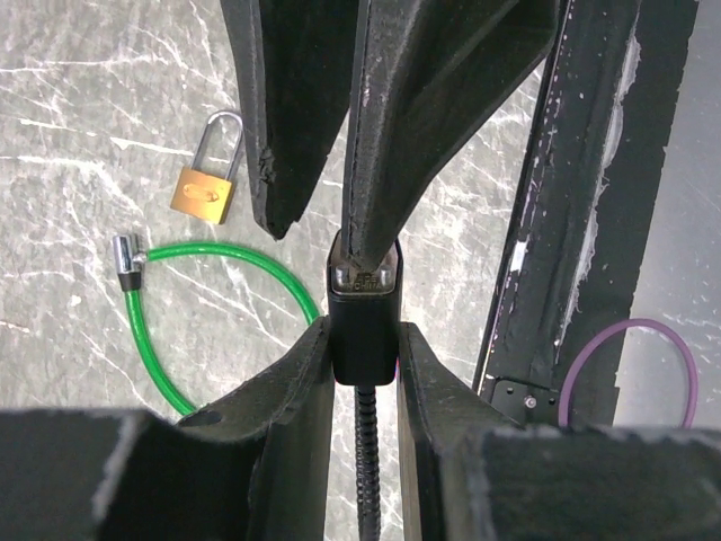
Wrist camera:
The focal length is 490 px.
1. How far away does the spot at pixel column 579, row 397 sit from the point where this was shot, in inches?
about 17.6 in
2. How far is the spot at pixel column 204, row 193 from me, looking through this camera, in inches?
about 19.9 in
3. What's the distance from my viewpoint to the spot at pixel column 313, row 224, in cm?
about 50.0 cm
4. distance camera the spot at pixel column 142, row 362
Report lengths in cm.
about 53.1 cm
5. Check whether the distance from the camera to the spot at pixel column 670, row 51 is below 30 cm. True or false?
false
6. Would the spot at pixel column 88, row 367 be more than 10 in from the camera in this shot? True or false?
true
